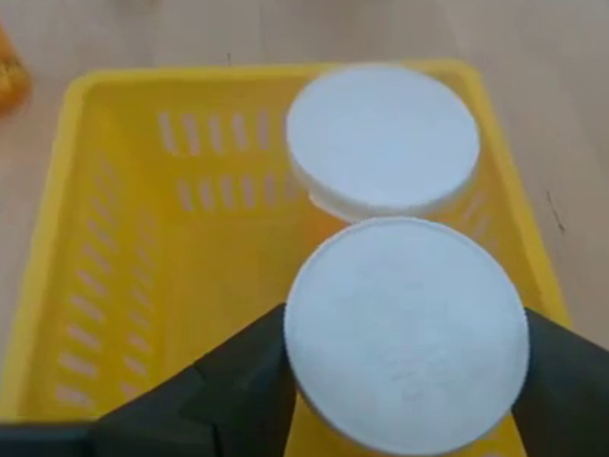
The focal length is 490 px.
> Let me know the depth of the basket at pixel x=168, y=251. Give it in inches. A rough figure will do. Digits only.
7
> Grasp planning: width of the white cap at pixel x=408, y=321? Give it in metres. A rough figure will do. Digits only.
0.04
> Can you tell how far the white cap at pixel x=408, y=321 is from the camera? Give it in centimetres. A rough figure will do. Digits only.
9
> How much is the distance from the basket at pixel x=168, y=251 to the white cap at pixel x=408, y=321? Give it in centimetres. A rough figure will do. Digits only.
10
